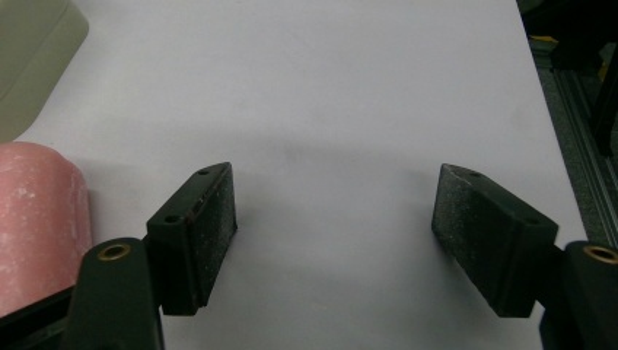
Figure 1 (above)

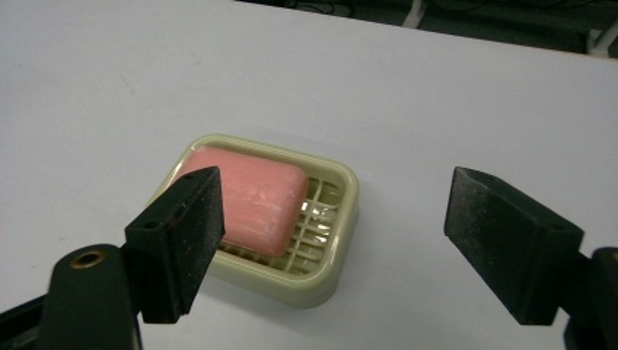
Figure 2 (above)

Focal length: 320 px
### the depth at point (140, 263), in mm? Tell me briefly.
Looks like 65mm.

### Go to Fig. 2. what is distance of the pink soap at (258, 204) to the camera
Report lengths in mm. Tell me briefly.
Estimated at 174mm.

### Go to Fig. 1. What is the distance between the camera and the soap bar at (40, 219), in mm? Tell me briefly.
I'd estimate 78mm.

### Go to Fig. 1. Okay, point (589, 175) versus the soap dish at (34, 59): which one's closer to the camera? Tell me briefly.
The soap dish at (34, 59), I think.

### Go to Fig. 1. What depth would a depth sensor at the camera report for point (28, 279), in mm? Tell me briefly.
Looks like 71mm.

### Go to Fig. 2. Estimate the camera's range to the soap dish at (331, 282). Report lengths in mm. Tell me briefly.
Roughly 175mm.

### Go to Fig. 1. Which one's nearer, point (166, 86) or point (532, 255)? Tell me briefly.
Point (532, 255), I think.

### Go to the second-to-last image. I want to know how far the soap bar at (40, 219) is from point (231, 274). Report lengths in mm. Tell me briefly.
approx 51mm

